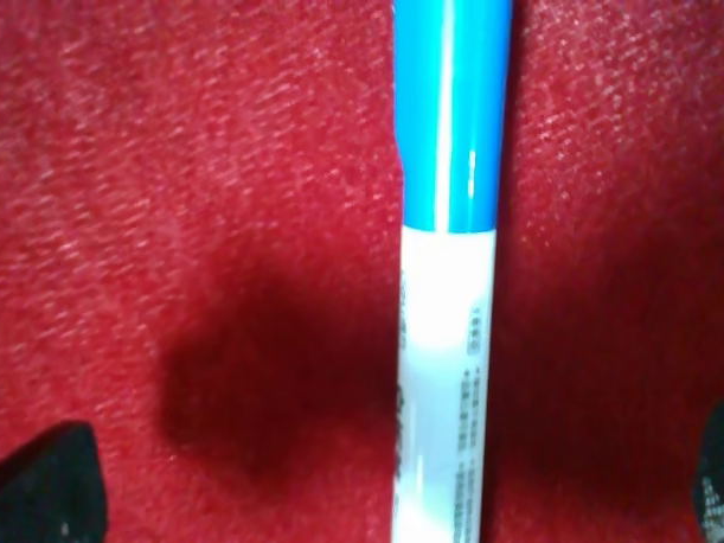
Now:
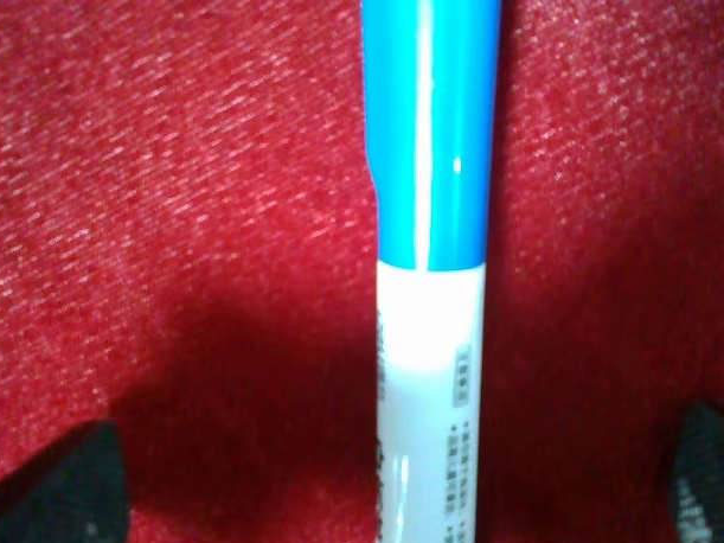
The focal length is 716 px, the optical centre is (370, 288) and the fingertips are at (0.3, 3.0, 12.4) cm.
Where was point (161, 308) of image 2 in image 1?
[209, 270]
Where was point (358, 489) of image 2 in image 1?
[378, 437]
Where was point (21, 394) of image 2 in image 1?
[81, 346]
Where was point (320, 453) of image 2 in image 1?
[345, 404]
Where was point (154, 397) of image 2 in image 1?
[199, 351]
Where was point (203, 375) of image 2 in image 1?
[242, 330]
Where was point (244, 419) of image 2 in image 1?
[278, 370]
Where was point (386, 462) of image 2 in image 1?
[405, 405]
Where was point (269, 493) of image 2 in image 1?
[298, 440]
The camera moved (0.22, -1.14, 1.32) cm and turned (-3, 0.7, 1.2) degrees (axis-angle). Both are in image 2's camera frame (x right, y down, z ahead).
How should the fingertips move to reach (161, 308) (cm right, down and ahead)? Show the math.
Match in image 1: (209, 270)
Lens distortion: small
Without the rotation = (209, 270) rotated by (3, -0.7, -1.2) degrees = (199, 236)
Disparity in y = 236 - 308 = -72 px
Pixels from centre = 236 - 288 = -52 px
Depth = (focal length * move down - pixels from centre * move ahead) / disparity = (716 * (-1.14) - (-52) * 1.32) / (-72) = (-816.24 - (-68.64)) / (-72) = -747.6 / (-72) = 10.4 cm
Right of the camera = (x - centre x) * depth / focal length = (161 - 370) * 10.4 / 716 = -3.0 cm
Down from the camera = (y - centre y) * depth / focal length = (308 - 288) * 10.4 / 716 = 0.3 cm
Offset = (right, down, depth) - fingertips = (-3.0, 0.3, 10.4) - (0.3, 3.0, 12.4) = (-3.3, -2.7, -2.0) cm
Between the fingers? no
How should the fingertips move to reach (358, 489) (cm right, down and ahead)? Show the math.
Match in image 1: (378, 437)
Lens distortion: small
Without the rotation = (378, 437) rotated by (3, -0.7, -1.2) degrees = (372, 398)
Disparity in y = 398 - 489 = -91 px
Pixels from centre = 398 - 288 = 110 px
Depth = (focal length * move down - pixels from centre * move ahead) / disparity = (716 * (-1.14) - 110 * 1.32) / (-91) = (-816.24 - 145.2) / (-91) = -961.44 / (-91) = 10.6 cm
Right of the camera = (x - centre x) * depth / focal length = (358 - 370) * 10.6 / 716 = -0.2 cm
Down from the camera = (y - centre y) * depth / focal length = (489 - 288) * 10.6 / 716 = 3.0 cm
Offset = (right, down, depth) - fingertips = (-0.2, 3.0, 10.6) - (0.3, 3.0, 12.4) = (-0.5, 0.0, -1.8) cm
Between the fingers? yes
